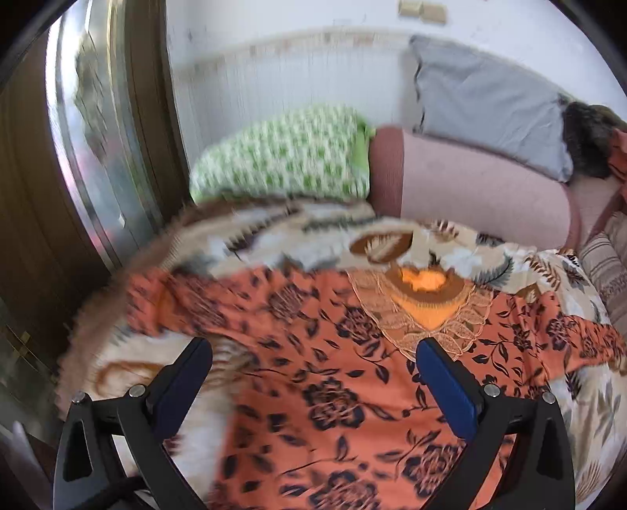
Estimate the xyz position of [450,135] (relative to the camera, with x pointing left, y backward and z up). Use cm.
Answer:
(-42.4, -56.2, 40.6)

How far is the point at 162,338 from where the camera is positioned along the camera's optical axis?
32.4 cm

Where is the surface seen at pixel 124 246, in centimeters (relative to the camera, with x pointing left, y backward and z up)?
(75.8, -75.2, 8.9)

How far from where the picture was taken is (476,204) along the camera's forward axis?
53.5cm

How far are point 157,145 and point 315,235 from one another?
34.02 inches

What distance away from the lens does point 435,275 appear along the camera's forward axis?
0.423m

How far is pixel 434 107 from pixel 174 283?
2.691 feet

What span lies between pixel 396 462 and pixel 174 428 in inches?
9.91

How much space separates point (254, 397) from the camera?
25.2cm

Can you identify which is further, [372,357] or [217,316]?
[217,316]

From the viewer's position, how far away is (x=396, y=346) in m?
0.317

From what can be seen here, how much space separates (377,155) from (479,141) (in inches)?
13.57

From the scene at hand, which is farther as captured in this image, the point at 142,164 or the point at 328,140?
the point at 142,164

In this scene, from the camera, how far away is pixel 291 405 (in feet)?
0.834

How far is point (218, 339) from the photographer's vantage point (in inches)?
12.94

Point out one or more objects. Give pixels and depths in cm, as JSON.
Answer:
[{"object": "orange floral blouse", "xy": [333, 373], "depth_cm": 28.9}, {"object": "leaf-print bedspread", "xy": [392, 239], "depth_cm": 52.1}]

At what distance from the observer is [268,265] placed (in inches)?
17.87

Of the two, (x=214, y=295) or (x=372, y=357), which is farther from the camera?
(x=214, y=295)
